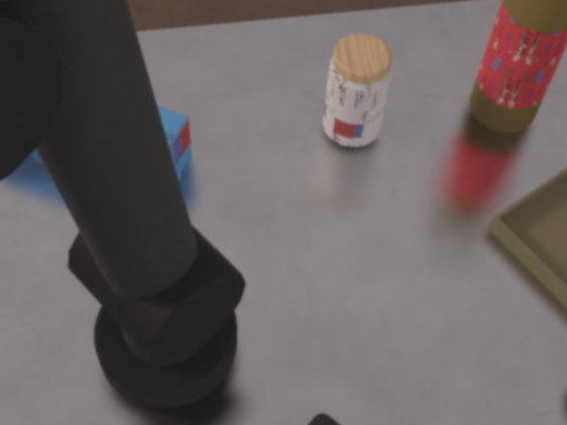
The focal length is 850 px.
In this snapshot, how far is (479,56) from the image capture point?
0.99m

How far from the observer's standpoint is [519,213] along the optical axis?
2.824 feet

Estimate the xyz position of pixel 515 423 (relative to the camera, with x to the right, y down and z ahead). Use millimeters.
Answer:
(204, 185, 739)

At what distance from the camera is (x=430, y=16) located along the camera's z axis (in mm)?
1021

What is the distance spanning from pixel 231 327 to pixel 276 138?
0.25m

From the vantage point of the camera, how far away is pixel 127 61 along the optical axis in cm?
42.0

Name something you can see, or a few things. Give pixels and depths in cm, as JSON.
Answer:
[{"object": "jar", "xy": [357, 90], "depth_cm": 82.3}]

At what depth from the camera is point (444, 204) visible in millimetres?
867

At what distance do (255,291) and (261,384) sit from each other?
3.68 inches

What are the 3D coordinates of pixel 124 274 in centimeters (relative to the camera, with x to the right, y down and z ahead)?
(-10.8, 4.2, 58.0)

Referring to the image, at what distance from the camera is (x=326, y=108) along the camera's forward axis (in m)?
0.88

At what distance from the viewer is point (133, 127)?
453mm

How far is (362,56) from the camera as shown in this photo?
0.82 meters
